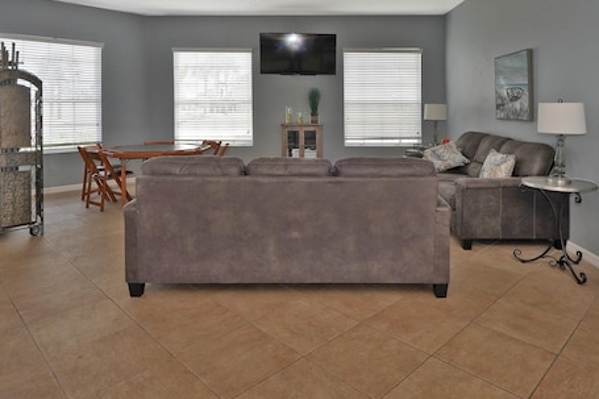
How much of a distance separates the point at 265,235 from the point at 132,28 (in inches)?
225

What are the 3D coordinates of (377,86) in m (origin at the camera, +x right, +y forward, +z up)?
(1.31, 6.92, 1.90)

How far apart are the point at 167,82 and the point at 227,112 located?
111cm

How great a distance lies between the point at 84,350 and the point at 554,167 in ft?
11.5

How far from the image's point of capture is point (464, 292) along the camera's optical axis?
2.82 meters

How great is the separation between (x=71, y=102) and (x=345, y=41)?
4.33m

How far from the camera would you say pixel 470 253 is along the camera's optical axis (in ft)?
11.9

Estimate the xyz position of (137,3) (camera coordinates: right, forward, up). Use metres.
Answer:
(-2.36, 6.27, 2.89)

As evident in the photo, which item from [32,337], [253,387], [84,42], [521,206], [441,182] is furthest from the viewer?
[84,42]

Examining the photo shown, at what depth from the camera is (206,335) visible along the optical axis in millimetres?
2385

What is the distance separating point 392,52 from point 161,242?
5.38 m

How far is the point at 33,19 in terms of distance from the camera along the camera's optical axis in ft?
19.8

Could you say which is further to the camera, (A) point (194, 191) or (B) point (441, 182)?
(B) point (441, 182)

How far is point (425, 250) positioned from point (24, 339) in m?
2.33

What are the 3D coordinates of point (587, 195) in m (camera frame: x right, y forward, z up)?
(2.38, 3.35, 0.03)

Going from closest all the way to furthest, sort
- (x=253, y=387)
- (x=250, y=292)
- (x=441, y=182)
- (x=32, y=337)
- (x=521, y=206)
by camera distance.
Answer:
1. (x=253, y=387)
2. (x=32, y=337)
3. (x=250, y=292)
4. (x=521, y=206)
5. (x=441, y=182)

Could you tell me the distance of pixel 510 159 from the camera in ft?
12.8

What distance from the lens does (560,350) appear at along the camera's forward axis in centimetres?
210

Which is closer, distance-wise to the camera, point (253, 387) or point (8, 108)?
point (253, 387)

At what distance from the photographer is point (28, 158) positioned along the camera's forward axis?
14.1 feet

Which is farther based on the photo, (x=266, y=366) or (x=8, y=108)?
(x=8, y=108)

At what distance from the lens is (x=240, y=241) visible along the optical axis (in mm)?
2784

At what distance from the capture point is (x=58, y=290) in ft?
10.1
